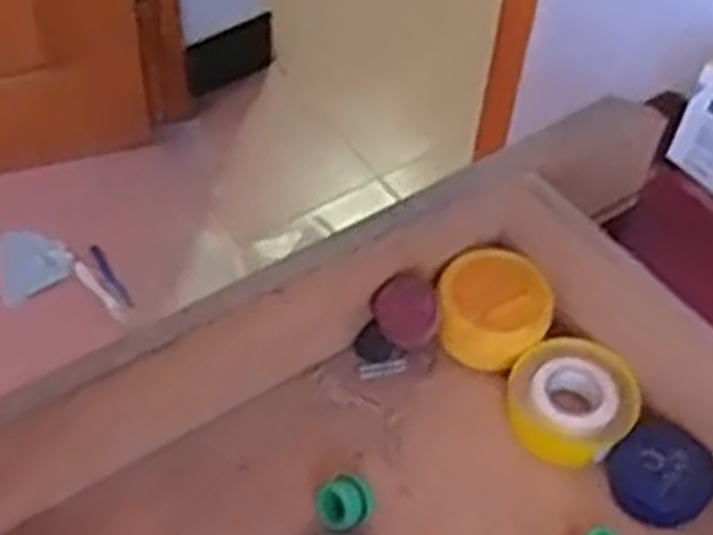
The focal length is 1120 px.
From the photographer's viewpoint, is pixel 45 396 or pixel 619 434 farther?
pixel 619 434

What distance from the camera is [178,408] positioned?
0.64m

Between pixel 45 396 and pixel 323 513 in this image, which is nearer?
pixel 45 396

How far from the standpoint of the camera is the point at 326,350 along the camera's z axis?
0.68 meters

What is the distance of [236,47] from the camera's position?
223.4cm

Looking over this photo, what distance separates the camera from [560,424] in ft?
2.17

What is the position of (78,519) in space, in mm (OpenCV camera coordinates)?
(-154, 140, 613)

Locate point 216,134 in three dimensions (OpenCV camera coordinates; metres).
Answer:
(-0.273, -0.260, 2.187)

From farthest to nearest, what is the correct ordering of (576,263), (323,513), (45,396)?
(576,263) > (323,513) > (45,396)

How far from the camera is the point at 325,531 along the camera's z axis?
617mm

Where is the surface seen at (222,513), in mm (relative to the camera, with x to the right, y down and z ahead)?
(-75, 138, 623)

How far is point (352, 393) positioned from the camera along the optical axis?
0.68 meters

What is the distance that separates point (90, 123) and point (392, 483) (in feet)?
5.22

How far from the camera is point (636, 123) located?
2.453 ft

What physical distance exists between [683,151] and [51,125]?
4.858 feet

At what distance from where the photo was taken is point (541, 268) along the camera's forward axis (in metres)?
0.70

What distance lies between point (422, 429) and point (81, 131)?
1.57 metres

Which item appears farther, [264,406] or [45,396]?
[264,406]

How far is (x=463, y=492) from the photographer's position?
0.64 m

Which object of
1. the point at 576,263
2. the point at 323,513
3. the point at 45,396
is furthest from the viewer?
the point at 576,263

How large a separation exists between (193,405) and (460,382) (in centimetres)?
16.6

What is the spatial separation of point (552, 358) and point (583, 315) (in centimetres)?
3.8

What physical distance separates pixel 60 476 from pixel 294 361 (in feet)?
0.50
